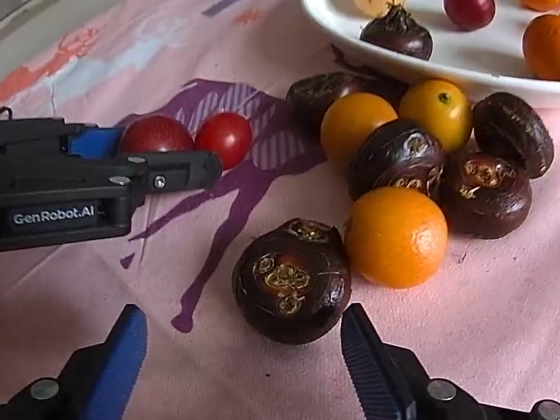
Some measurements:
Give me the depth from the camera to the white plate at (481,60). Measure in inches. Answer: 8.1 in
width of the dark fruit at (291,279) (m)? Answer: 0.040 m
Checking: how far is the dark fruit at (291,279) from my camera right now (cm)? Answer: 13.1 cm
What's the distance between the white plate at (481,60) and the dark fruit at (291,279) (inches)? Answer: 7.5 in
